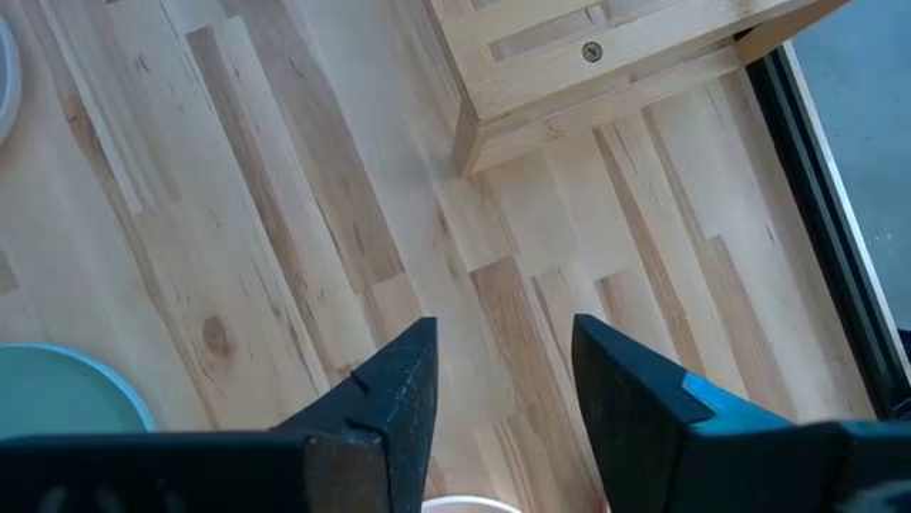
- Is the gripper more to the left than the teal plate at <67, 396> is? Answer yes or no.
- No.
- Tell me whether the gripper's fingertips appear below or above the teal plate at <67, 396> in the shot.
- Above.
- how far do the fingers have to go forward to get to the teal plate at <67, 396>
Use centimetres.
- 18.7 cm.
